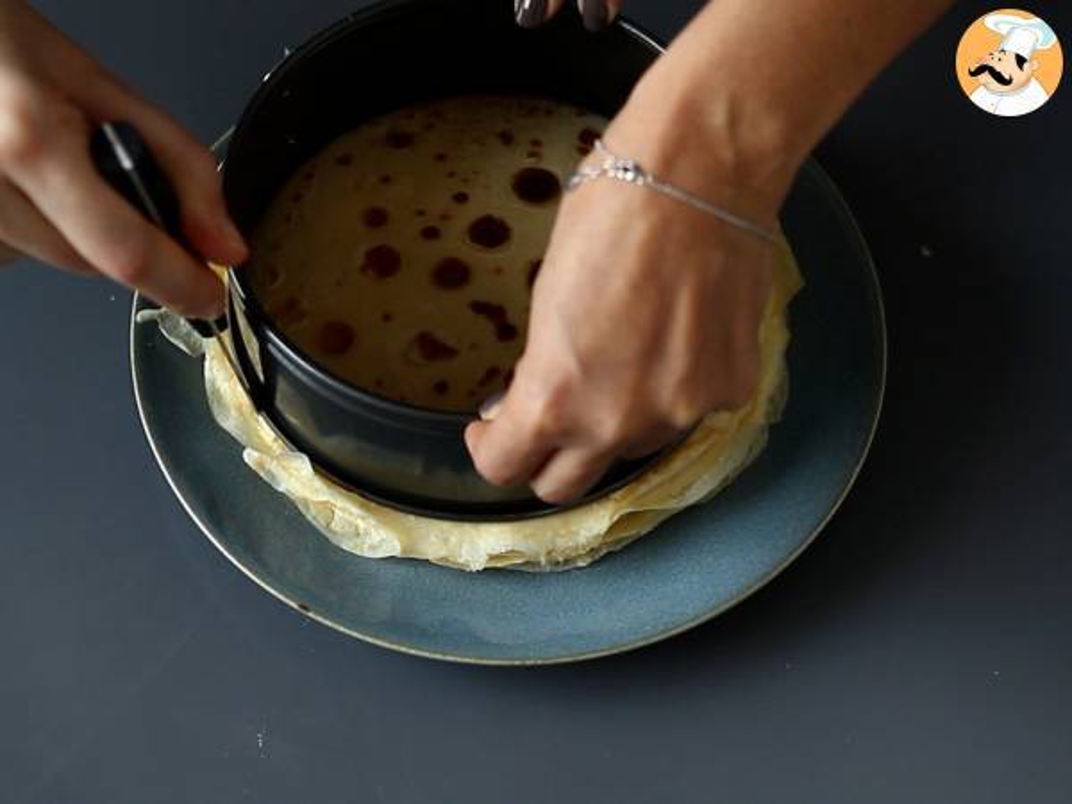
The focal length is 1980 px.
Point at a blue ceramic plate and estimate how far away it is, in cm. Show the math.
Location: (624, 577)
Opposite edges: (233, 561), (876, 422)
Size in pixels = √((876 - 233)² + (561 - 422)²) = 658 px
Real size ≈ 24.8 cm
Depth = focal length · real size / size in pixels = 1980 · 24.8 / 658 = 74.6 cm
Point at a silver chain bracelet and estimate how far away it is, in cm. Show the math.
Location: (660, 186)
Opposite edges: (586, 165), (774, 234)
Size in pixels = √((774 - 586)² + (234 - 165)²) = 200 px
Real size ≈ 6.2 cm
Depth = focal length · real size / size in pixels = 1980 · 6.2 / 200 = 61.4 cm
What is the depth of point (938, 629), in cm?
77.1
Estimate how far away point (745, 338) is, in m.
0.640
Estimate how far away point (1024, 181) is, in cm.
84.5
